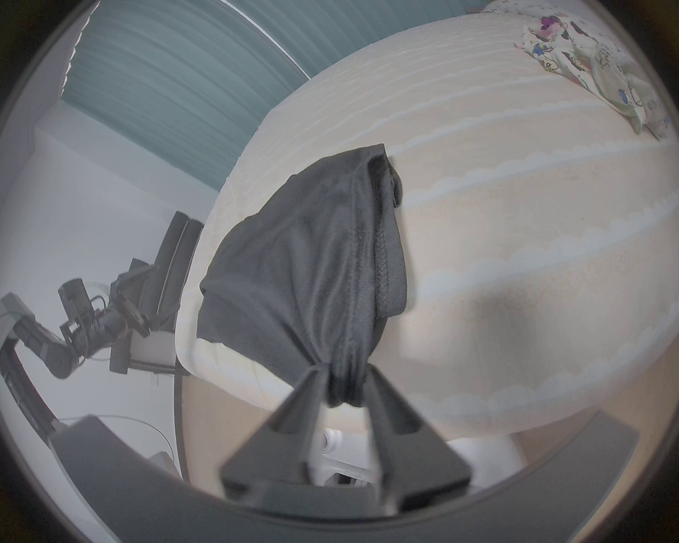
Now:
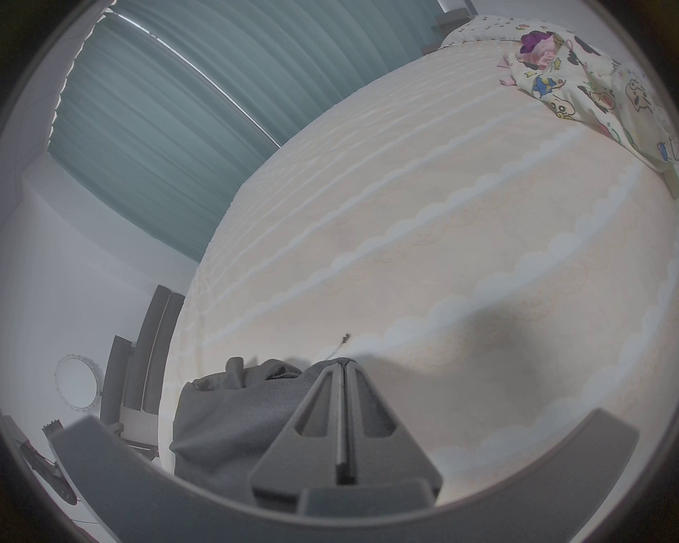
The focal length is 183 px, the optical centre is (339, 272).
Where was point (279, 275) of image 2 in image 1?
[328, 140]
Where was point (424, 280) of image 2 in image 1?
[428, 120]
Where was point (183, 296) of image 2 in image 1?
[200, 222]
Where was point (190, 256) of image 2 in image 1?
[209, 185]
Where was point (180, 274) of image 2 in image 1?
[199, 202]
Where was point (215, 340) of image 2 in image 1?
[262, 198]
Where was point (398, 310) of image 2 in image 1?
[412, 132]
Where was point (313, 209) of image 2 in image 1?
[355, 105]
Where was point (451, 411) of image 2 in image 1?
[442, 160]
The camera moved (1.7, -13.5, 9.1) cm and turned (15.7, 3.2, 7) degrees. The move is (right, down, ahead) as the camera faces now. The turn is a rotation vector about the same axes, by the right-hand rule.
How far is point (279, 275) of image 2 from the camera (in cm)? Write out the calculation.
Same point in image 1: (328, 140)
Lens distortion: too large to triangulate
Depth by eye ≈ 21.1 cm
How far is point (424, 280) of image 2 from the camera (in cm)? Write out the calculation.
Same point in image 1: (428, 120)
Lens distortion: too large to triangulate
Depth by eye ≈ 11.1 cm
